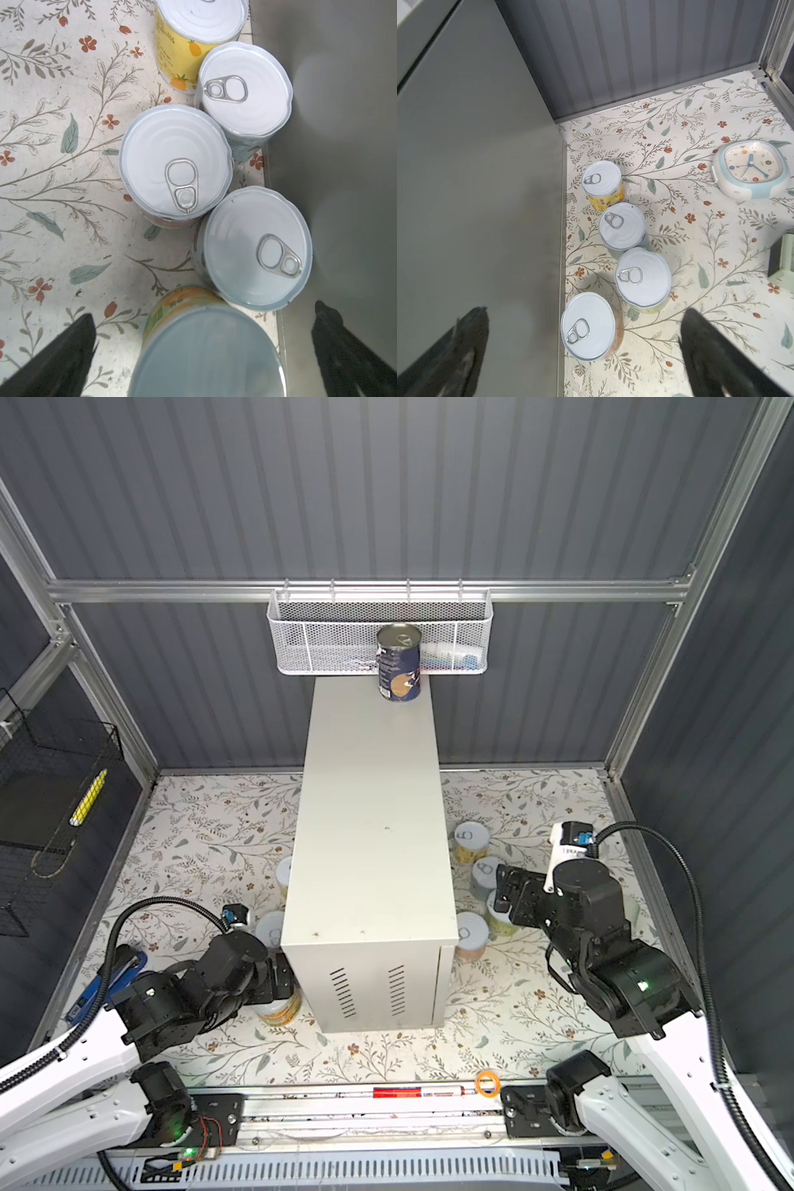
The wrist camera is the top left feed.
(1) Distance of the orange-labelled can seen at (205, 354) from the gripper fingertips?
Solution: 21 mm.
